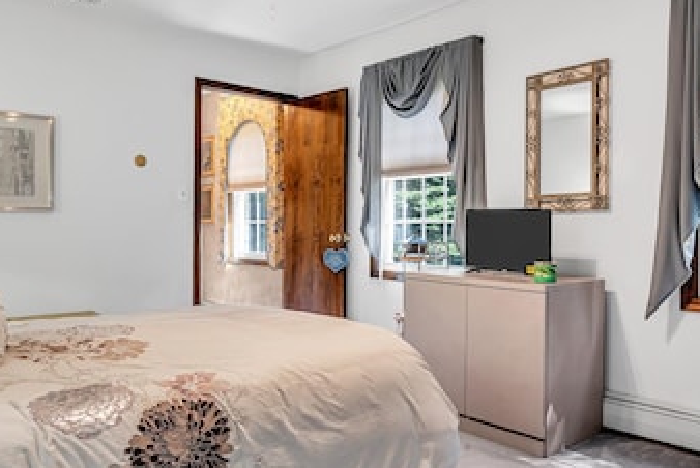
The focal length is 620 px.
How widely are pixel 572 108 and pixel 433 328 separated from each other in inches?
61.4

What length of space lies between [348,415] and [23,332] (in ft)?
4.71

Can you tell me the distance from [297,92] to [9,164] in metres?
2.40

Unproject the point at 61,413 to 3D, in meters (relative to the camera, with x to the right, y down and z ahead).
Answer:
(-0.72, 0.45, 1.67)

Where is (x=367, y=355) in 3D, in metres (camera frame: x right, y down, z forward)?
(0.07, 0.44, 2.26)

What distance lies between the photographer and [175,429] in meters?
1.75

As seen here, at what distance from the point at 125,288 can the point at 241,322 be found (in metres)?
2.41

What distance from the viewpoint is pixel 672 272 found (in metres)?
2.98

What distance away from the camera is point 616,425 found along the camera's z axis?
132 inches

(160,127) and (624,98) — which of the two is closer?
(624,98)

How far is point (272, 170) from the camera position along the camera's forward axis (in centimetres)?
651

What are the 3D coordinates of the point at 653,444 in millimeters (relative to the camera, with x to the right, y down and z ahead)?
(1630, 1129, 3150)

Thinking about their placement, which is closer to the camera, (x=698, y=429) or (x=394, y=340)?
(x=394, y=340)

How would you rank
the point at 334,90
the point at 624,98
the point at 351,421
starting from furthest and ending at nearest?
the point at 334,90 > the point at 624,98 > the point at 351,421

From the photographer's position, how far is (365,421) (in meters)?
2.11

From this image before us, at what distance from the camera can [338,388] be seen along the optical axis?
2084mm

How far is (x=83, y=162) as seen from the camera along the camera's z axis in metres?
4.76

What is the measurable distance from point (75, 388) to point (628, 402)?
278cm

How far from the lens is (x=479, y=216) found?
3.78m

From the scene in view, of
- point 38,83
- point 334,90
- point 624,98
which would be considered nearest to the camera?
point 624,98

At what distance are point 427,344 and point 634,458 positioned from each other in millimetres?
1321

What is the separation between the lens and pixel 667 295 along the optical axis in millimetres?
2993

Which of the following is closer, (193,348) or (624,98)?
(193,348)
